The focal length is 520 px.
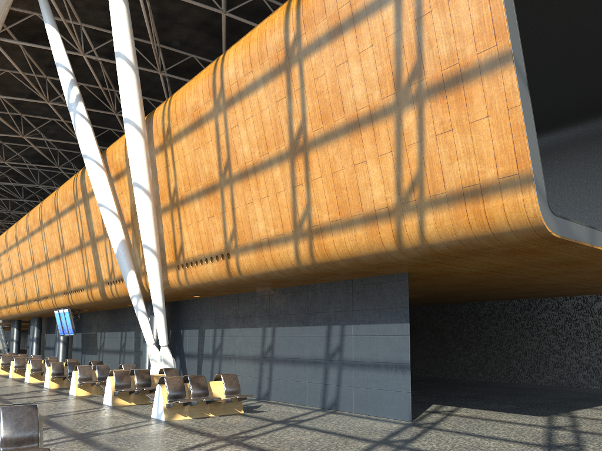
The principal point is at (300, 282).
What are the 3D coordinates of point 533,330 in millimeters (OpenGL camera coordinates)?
(8672, -1837, -19331)

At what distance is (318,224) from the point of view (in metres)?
10.0

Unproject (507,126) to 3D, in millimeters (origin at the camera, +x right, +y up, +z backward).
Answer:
(2757, 2072, -6915)

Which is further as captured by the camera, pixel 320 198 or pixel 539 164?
pixel 320 198

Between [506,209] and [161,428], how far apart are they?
7.04 meters

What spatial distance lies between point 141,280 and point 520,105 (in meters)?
13.0

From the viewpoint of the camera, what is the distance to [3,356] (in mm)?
24653

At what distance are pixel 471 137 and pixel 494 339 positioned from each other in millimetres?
14852

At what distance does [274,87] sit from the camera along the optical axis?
10278 mm

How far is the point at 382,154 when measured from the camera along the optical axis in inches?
337

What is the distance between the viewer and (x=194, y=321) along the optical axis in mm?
17691

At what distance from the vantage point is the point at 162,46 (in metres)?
27.8

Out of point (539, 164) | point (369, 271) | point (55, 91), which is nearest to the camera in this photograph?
point (539, 164)

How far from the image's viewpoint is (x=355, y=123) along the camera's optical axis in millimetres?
8865

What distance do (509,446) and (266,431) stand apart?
4.07m

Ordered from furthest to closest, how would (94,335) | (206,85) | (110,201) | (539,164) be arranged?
(94,335) → (110,201) → (206,85) → (539,164)

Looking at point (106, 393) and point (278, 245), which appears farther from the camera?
point (106, 393)

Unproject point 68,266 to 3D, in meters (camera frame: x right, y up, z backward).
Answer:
(-10.00, 0.66, -22.29)

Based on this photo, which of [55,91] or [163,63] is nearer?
[163,63]

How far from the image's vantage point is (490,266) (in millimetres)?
9828

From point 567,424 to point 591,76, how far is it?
9.37 meters

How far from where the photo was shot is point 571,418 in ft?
35.5

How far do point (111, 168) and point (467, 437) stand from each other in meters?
13.7
